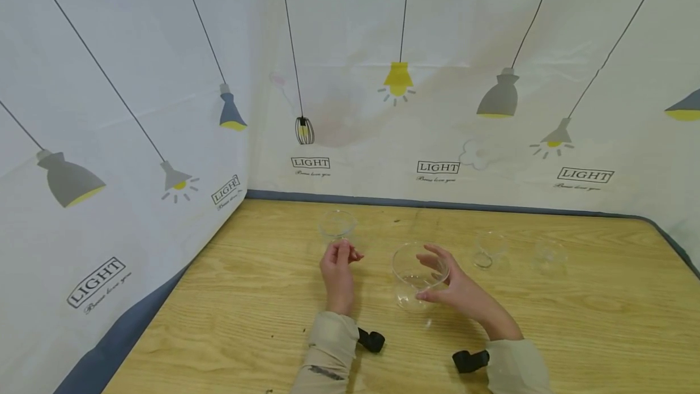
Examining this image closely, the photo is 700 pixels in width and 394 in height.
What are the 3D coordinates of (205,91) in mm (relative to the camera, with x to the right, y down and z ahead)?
(-270, -218, 529)

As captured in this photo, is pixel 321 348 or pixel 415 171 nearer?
pixel 321 348

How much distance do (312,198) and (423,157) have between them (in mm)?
307

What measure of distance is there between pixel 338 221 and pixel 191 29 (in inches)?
18.04

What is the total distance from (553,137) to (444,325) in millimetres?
444

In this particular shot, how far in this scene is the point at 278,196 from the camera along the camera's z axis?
2.507ft

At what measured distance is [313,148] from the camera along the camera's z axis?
25.30 inches

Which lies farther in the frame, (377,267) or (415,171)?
(415,171)

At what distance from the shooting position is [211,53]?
50.5 cm

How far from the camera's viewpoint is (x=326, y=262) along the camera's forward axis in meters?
0.500

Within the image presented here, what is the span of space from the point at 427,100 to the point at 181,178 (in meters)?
0.502

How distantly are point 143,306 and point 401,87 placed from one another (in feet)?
2.198

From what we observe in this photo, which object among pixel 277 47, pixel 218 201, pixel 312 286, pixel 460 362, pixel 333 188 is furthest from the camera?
pixel 333 188

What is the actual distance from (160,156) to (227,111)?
0.510ft

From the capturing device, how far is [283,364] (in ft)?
1.516

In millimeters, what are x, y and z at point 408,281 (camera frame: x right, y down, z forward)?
(110, 177, 537)

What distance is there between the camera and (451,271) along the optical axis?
444 mm

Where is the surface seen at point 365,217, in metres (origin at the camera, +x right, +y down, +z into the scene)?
(0.038, 0.055, 0.699)

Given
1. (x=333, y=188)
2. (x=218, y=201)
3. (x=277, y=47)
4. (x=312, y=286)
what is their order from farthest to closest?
(x=333, y=188) > (x=218, y=201) > (x=312, y=286) > (x=277, y=47)

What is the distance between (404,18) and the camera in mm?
453

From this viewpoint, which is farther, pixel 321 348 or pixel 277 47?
pixel 277 47

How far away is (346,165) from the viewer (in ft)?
2.174

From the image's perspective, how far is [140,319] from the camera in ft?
1.764
